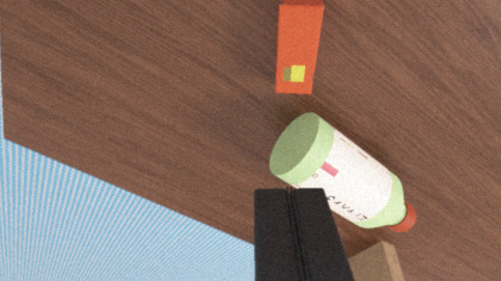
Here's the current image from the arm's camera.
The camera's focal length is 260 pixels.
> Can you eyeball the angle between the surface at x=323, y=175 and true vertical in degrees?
72°
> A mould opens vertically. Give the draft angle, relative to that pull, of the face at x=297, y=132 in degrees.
0°
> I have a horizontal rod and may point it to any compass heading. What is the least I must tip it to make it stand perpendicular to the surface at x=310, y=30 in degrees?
90°
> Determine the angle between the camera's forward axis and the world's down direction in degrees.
41°
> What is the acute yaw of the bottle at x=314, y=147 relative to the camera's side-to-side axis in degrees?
36°
